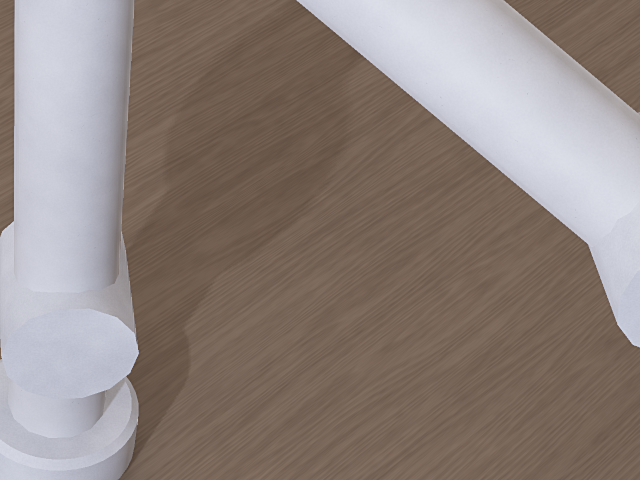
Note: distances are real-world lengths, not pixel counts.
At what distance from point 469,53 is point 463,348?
16.96 inches

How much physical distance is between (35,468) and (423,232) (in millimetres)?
326

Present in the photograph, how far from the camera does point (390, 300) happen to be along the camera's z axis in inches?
44.67

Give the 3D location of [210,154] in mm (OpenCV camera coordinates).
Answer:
(-70, -55, 1204)

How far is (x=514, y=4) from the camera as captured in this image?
1.372 m

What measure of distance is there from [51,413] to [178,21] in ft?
1.358

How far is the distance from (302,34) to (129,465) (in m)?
0.405

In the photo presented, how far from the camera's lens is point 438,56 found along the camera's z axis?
0.708 metres

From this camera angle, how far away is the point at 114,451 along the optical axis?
38.54 inches

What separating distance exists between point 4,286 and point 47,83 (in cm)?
14.9

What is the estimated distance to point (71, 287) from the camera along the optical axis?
2.949ft

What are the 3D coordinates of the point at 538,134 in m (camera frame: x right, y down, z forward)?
(0.082, -0.040, 0.710)

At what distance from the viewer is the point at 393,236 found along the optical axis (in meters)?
1.175

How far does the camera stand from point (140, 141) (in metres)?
1.203

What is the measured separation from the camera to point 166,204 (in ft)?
3.821

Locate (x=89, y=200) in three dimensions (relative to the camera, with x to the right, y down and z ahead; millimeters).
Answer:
(-105, -18, 862)

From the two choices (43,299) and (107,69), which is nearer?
(107,69)

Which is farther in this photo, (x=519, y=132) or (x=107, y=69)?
(x=107, y=69)

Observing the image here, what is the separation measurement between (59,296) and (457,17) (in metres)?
0.282

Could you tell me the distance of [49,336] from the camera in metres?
0.905

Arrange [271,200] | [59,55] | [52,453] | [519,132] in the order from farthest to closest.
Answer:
[271,200] → [52,453] → [59,55] → [519,132]

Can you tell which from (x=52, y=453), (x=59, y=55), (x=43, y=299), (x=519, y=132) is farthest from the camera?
(x=52, y=453)
